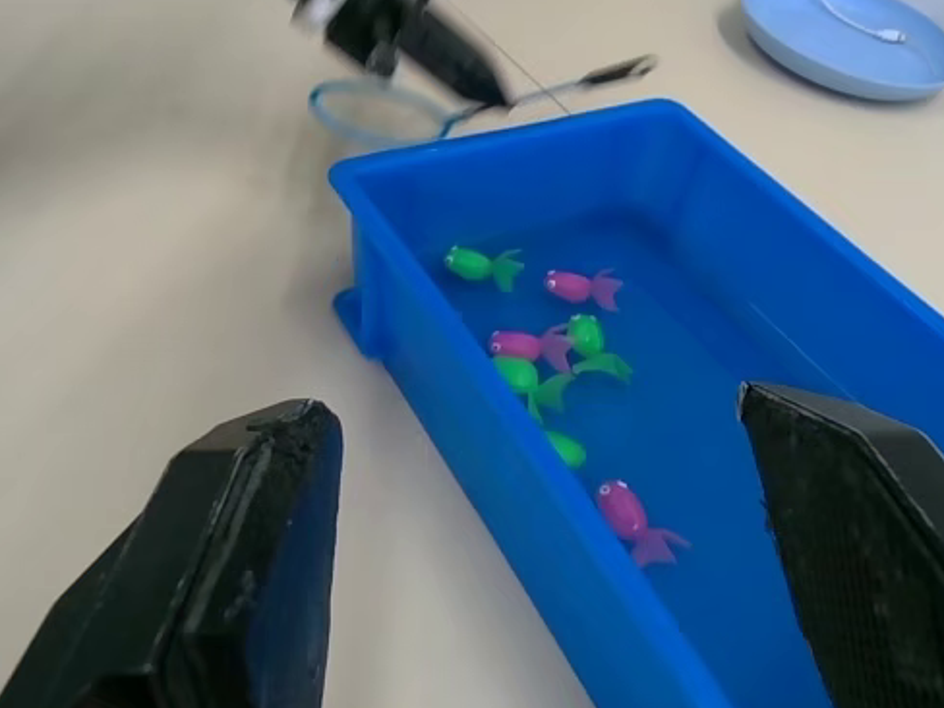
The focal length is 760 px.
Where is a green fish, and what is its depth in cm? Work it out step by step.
Pixel: (465, 262)
Edges: (445, 266), (518, 271)
Apparent size = sqrt((518 - 445)^2 + (271 - 266)^2) = 73 px
Physical size ≈ 3.6 cm
Depth = focal length * physical size / apparent size = 760 * 3.6 / 73 = 37.5 cm
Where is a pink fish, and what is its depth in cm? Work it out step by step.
Pixel: (619, 503)
Edges: (599, 493), (672, 562)
Apparent size = sqrt((672 - 599)^2 + (562 - 493)^2) = 100 px
Physical size ≈ 3.7 cm
Depth = focal length * physical size / apparent size = 760 * 3.7 / 100 = 28.1 cm
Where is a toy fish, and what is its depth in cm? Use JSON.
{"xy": [521, 345], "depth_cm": 33.4}
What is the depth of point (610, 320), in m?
0.36
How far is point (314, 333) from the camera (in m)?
0.34
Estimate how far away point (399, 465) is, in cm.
30.5
